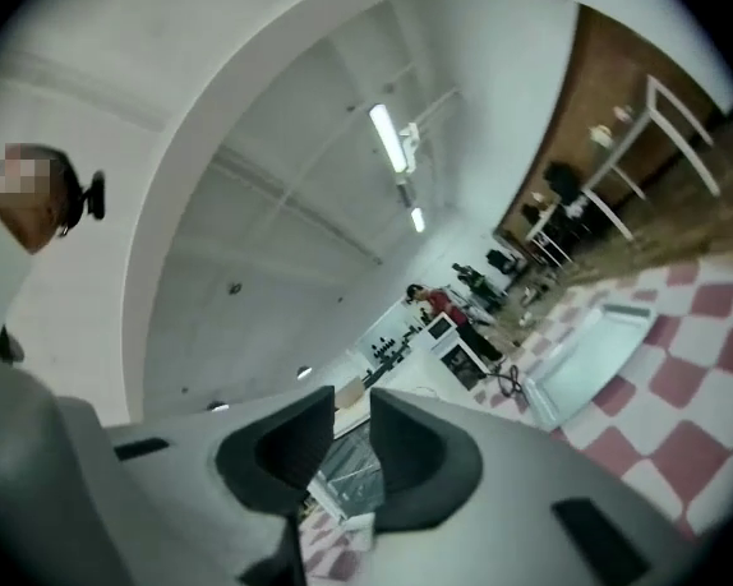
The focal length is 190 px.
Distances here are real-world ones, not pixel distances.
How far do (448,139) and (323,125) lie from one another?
2.628 meters

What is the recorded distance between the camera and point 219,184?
5.643ft

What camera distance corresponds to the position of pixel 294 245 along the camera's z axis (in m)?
3.338

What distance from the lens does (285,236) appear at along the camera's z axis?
305.2 centimetres

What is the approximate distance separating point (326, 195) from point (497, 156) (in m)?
3.099

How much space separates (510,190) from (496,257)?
7.072ft

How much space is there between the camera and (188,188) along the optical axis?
2.123 ft

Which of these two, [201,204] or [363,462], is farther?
[201,204]

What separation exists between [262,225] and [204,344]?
2925 millimetres

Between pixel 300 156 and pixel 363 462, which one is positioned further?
pixel 300 156

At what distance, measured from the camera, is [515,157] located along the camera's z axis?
238.9 cm

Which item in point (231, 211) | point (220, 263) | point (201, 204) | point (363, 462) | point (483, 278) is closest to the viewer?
point (363, 462)

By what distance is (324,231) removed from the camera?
11.728ft

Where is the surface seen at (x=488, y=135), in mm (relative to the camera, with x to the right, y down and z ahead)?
(2045, -2598, 2414)

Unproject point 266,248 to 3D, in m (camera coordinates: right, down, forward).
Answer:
(-1.655, -0.752, 2.928)

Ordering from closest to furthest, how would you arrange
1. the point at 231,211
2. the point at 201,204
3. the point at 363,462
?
1. the point at 363,462
2. the point at 201,204
3. the point at 231,211

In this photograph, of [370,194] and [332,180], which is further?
[370,194]

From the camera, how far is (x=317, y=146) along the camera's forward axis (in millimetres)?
2186

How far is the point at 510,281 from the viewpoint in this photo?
467.7cm

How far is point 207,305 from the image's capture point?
2.765 meters

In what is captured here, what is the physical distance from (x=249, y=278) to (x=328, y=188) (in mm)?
2095

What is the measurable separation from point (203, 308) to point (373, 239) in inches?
165.06

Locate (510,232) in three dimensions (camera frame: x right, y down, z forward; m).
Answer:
(3.428, -1.435, 3.947)
